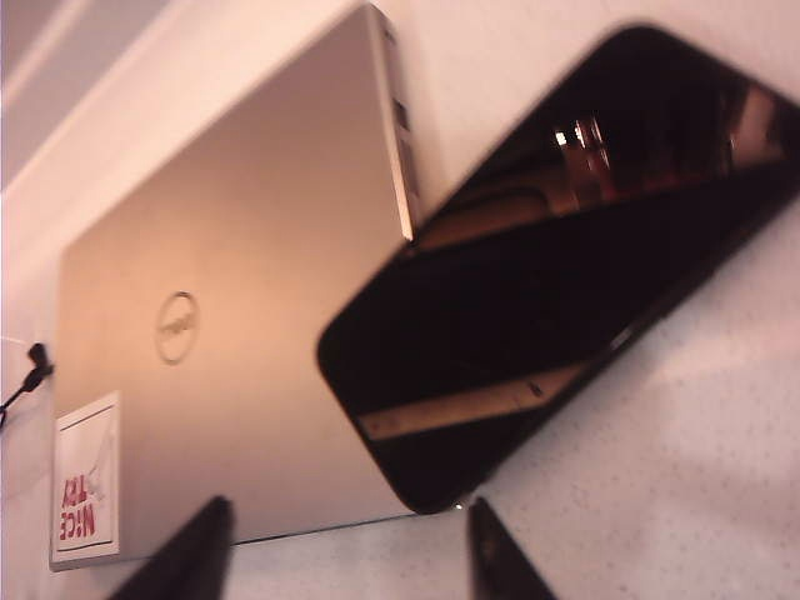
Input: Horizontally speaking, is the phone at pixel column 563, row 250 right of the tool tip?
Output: yes
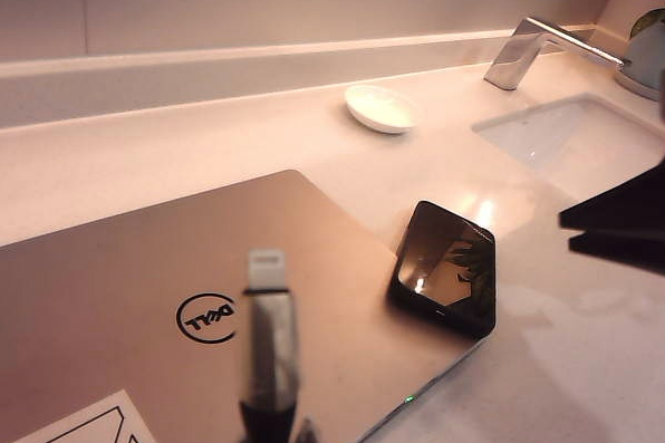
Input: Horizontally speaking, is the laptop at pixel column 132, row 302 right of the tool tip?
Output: no
